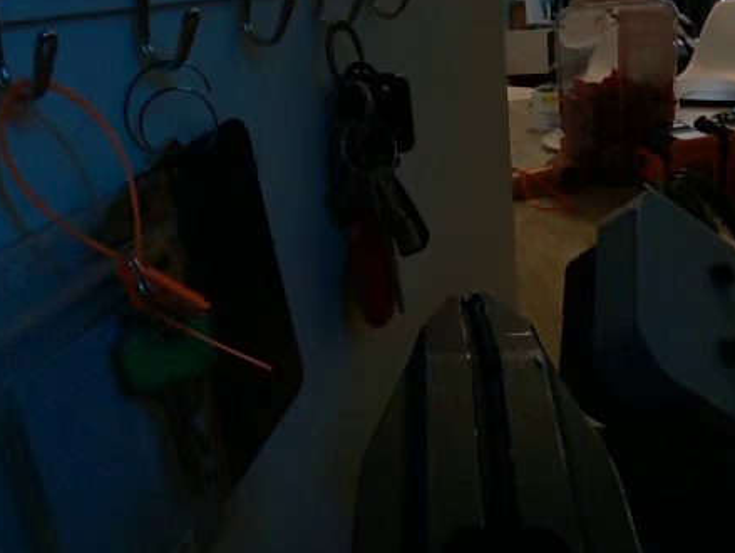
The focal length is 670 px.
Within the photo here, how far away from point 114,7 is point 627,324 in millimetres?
119

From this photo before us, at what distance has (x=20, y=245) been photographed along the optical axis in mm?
117

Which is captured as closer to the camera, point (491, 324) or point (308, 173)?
point (491, 324)

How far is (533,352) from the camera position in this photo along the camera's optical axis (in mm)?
87

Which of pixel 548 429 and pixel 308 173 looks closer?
pixel 548 429

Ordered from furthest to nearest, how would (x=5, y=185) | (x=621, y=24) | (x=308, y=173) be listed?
(x=621, y=24) > (x=308, y=173) > (x=5, y=185)

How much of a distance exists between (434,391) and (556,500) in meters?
0.021

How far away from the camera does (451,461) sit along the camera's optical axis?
7.6 centimetres

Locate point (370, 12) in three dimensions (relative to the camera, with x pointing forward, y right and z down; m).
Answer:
(0.235, 0.001, -0.094)

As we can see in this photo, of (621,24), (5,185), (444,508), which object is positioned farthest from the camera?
(621,24)

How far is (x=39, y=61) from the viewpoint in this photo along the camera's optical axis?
4.57 inches

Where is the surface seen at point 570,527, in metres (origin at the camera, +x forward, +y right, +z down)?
(0.066, 0.020, 0.025)

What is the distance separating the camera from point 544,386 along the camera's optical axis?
0.270 ft

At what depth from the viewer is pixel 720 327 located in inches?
5.59

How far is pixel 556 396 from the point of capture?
0.083 meters

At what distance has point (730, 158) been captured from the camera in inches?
25.94

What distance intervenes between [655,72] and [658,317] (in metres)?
0.693

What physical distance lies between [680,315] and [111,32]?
128 mm

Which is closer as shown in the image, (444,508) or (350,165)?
(444,508)

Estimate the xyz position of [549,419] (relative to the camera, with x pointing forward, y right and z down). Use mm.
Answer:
(78, 21, 17)

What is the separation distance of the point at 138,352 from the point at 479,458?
0.088 m

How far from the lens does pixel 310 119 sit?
21.0 centimetres

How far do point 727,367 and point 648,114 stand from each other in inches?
26.55
